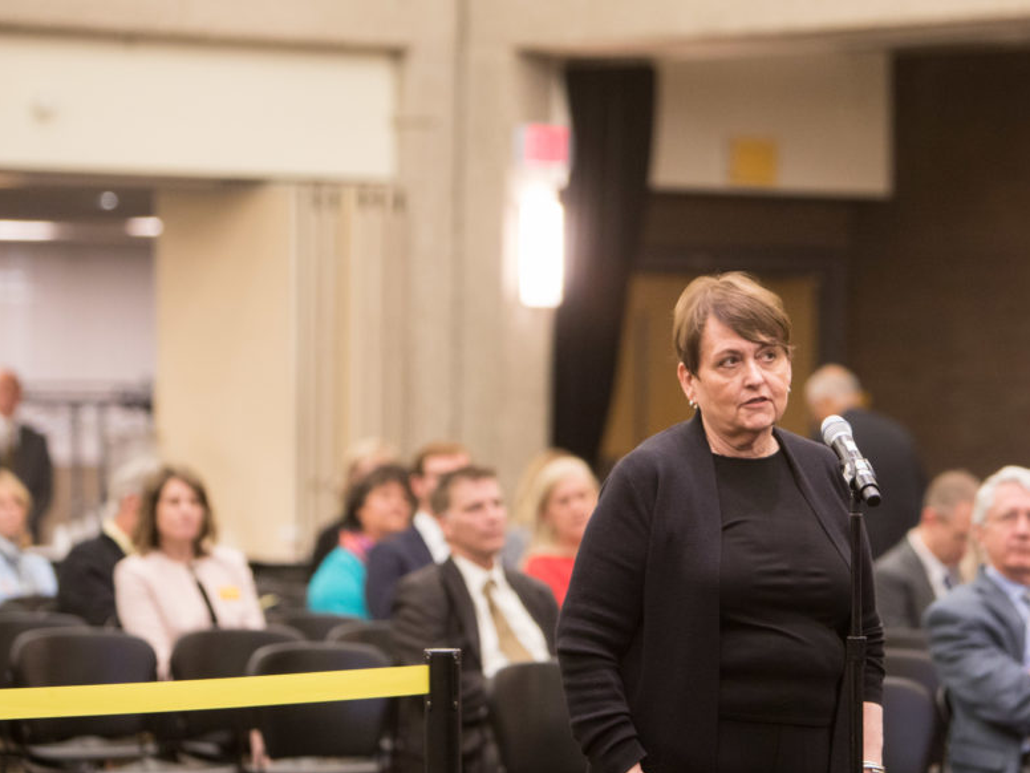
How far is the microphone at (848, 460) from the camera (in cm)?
599.6
